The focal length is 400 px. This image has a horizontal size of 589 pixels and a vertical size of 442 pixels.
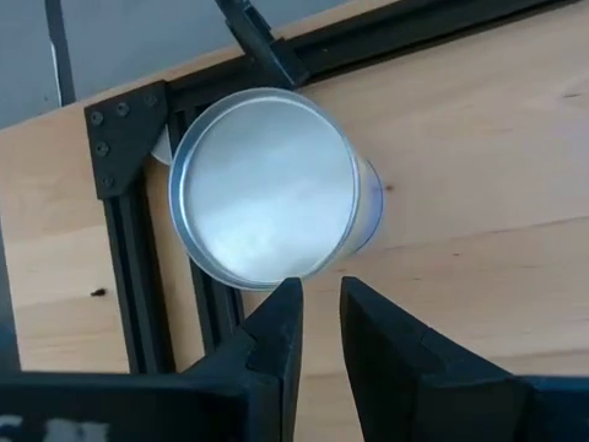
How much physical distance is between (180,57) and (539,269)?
1.203 meters

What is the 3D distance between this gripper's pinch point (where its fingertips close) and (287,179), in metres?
0.042

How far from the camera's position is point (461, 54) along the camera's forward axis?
0.669ft

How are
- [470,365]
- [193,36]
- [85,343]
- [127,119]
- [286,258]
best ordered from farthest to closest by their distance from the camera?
1. [193,36]
2. [85,343]
3. [127,119]
4. [286,258]
5. [470,365]

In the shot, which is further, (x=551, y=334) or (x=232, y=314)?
(x=232, y=314)

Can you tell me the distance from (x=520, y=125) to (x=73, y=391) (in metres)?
0.217

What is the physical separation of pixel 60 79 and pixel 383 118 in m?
1.490

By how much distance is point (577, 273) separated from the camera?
0.190 meters

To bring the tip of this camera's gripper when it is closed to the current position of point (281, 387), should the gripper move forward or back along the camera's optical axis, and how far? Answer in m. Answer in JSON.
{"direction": "back", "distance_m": 0.054}

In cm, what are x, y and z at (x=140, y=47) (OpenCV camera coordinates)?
(-48.6, -54.6, 123.1)

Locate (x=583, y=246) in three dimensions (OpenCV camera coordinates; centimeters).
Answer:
(13.5, 1.2, 18.9)

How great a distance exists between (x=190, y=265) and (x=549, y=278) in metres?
0.186

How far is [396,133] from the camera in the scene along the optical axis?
0.214m

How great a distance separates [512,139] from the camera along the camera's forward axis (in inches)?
7.78

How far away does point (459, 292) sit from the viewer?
0.673 feet

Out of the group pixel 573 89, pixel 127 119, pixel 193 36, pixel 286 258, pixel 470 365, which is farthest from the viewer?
pixel 193 36

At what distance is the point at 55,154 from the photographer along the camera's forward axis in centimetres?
28.2

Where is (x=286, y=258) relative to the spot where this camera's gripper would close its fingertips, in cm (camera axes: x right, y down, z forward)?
(-0.9, -0.8, 2.2)

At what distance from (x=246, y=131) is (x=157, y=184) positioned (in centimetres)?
14.0

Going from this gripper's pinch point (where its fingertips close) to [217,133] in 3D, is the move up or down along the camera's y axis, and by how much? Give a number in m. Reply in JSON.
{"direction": "up", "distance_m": 0.051}

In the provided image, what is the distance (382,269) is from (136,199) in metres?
0.155

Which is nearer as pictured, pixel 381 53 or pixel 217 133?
pixel 217 133

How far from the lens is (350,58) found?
8.31 inches

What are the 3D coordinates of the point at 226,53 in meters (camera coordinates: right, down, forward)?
(-0.041, -0.101, 0.239)

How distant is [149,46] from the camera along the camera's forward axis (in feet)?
4.004

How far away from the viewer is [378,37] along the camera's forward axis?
20.6cm

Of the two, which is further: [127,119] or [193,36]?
[193,36]
